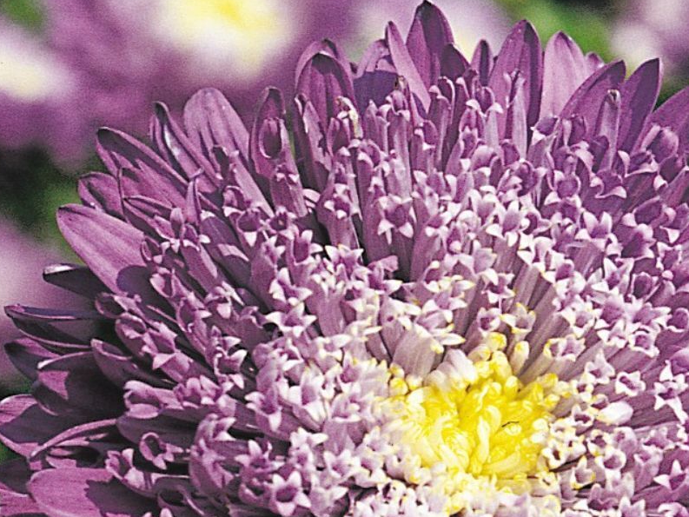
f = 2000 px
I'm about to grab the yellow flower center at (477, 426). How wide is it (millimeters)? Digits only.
18
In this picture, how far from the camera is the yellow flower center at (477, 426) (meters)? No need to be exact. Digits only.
0.22
